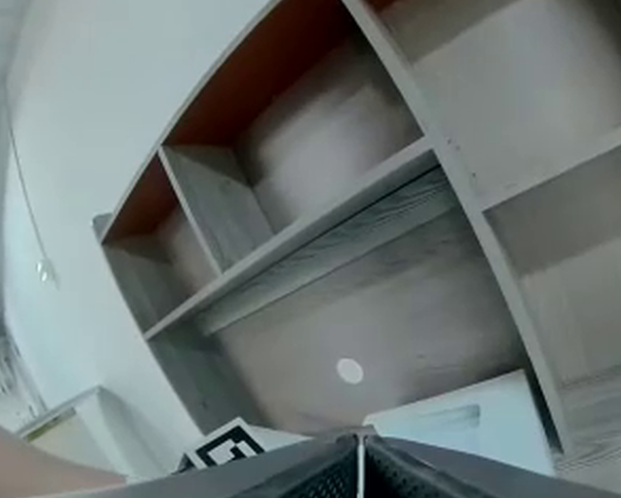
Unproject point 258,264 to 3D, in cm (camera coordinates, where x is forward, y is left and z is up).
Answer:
(40.9, 6.6, -2.0)

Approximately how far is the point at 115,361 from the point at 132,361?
7.17 inches

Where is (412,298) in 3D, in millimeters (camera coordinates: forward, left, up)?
(413, -139, -67)

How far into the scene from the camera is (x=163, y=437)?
1.082 m

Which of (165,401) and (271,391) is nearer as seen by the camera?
(271,391)

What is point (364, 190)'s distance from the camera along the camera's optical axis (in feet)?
0.955

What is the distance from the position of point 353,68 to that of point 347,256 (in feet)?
0.834

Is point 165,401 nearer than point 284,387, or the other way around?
point 284,387

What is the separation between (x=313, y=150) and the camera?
17.89 inches

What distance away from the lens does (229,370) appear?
67.0 centimetres

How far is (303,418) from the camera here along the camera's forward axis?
0.592m

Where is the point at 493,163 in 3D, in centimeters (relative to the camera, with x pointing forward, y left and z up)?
(32.9, -20.7, 10.4)

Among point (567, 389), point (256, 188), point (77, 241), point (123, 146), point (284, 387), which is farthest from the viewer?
point (77, 241)

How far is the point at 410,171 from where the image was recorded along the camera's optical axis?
30.7 centimetres

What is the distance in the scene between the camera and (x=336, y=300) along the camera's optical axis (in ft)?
1.578

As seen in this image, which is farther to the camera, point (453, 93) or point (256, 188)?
point (256, 188)

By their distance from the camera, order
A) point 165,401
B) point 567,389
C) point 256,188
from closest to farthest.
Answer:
point 567,389 < point 256,188 < point 165,401

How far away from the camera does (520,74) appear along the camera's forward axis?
291mm

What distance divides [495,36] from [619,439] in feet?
1.502

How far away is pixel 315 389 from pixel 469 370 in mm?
285

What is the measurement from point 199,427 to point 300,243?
1.475 ft

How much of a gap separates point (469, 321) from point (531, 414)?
152mm

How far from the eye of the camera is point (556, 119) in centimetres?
27.9
